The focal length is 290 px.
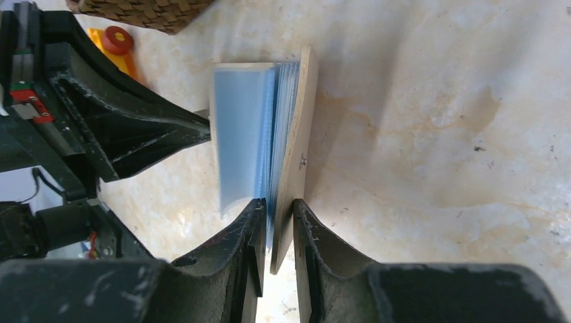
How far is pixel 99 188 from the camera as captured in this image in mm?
194

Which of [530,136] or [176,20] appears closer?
[530,136]

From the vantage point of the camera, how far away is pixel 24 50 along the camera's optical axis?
0.437 ft

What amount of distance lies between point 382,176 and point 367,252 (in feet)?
0.166

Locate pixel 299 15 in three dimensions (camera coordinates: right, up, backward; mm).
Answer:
(9, 94, -184)

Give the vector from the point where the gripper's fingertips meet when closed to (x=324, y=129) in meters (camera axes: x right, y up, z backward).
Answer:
(0.029, 0.042, -0.038)

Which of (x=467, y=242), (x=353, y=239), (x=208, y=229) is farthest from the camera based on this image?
(x=208, y=229)

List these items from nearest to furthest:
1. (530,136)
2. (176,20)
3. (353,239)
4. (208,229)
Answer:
1. (530,136)
2. (353,239)
3. (176,20)
4. (208,229)

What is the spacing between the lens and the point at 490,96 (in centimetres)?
13.2

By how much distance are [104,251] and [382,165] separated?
0.450 metres

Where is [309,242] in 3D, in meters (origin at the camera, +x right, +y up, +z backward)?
(0.007, -0.024, -0.088)

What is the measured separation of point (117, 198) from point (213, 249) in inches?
15.43

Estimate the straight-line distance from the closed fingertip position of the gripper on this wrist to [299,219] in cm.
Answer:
3.9

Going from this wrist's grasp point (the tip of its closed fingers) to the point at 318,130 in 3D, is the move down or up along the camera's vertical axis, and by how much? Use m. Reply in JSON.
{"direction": "up", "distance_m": 0.042}

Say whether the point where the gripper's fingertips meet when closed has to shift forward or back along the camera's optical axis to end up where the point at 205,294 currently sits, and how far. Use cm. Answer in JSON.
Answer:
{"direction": "back", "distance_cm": 10.4}

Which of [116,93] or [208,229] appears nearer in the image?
[116,93]

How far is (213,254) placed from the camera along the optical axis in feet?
0.254

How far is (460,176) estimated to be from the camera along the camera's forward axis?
0.144 metres

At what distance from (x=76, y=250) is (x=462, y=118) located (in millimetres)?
627

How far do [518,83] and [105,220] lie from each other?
0.491m

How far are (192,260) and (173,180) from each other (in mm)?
256

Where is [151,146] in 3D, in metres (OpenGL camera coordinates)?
(-0.099, 0.013, -0.214)

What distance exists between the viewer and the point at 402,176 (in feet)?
0.531

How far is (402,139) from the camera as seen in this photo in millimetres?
158

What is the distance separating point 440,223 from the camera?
0.504 ft

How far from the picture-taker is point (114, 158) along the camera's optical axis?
19.2 cm

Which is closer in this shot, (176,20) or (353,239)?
(353,239)
